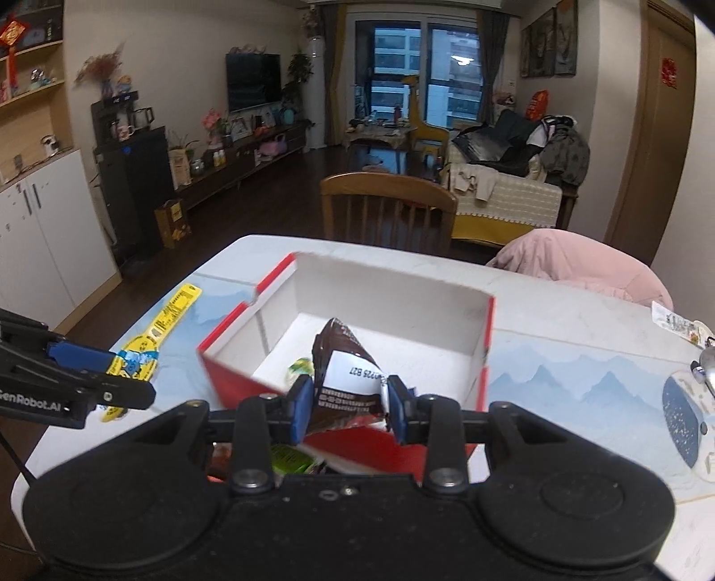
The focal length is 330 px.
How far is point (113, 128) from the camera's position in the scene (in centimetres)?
164.1

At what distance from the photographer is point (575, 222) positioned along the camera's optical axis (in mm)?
1776

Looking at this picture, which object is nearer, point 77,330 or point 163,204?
point 77,330

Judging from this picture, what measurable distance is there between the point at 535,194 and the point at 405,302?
67.74 inches

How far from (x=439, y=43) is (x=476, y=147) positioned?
2.780 metres

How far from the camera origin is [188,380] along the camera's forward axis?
41.0 cm

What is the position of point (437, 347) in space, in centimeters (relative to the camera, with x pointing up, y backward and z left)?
(-6.2, -46.0, -12.2)

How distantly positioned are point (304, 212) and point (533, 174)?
1771 millimetres

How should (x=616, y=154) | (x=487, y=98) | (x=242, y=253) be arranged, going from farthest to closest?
1. (x=487, y=98)
2. (x=616, y=154)
3. (x=242, y=253)

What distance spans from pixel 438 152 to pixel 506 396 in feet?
14.230

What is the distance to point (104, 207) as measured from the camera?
1.802m

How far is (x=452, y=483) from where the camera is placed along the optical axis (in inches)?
2.15

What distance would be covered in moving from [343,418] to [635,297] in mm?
814

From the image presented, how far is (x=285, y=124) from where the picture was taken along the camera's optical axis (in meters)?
3.886

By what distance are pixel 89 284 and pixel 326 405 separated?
2.243 metres

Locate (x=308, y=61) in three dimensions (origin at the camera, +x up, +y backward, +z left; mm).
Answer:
(3296, -3618, 589)

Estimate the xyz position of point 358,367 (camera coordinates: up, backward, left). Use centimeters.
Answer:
(-2.7, -14.2, -0.3)

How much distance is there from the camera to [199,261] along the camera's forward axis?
205.4cm

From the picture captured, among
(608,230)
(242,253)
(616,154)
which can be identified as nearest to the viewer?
(242,253)

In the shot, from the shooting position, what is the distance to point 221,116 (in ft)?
9.425

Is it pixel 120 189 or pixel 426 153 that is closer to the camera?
pixel 120 189

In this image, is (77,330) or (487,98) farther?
(487,98)

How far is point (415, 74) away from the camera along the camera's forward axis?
391.6cm
